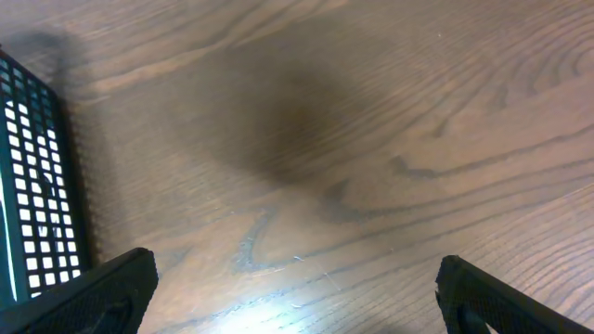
**I want to know the distance between the gripper fingertips and the black basket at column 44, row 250. Use centimetres.**
23.1cm

